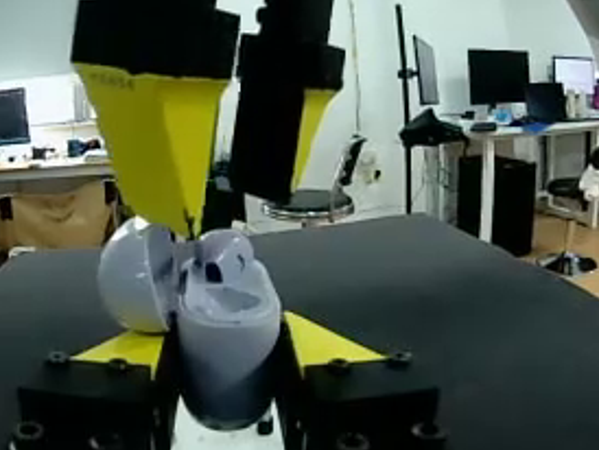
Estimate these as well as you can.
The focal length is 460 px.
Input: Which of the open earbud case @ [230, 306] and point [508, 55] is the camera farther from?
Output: Point [508, 55] is further.
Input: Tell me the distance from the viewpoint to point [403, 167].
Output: 10.3 ft, roughly.
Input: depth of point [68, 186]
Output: Maybe 7.1 ft.
